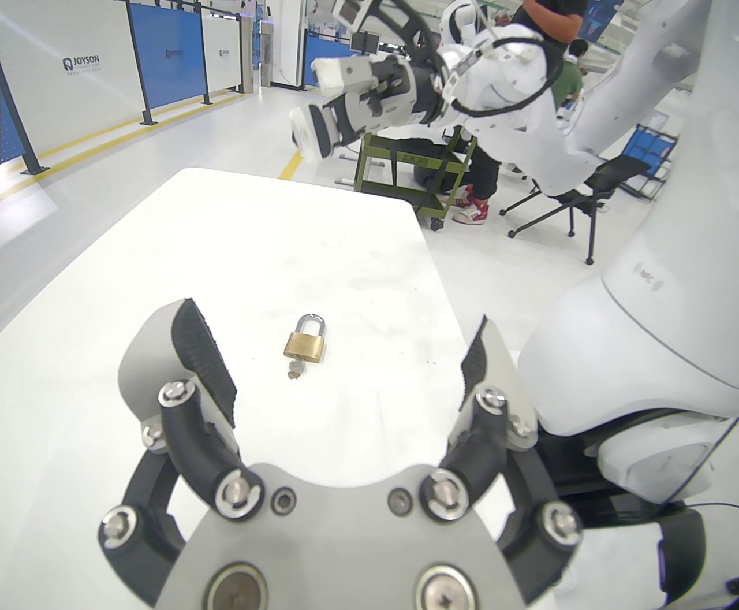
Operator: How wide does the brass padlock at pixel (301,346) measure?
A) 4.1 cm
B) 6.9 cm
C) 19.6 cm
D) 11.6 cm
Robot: A
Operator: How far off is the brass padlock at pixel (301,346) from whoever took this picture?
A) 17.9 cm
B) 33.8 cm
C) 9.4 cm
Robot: B
